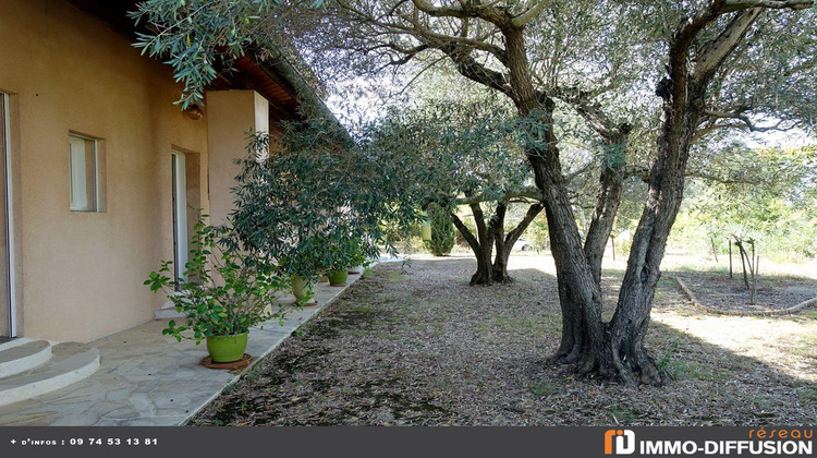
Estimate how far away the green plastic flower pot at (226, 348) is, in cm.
476.2
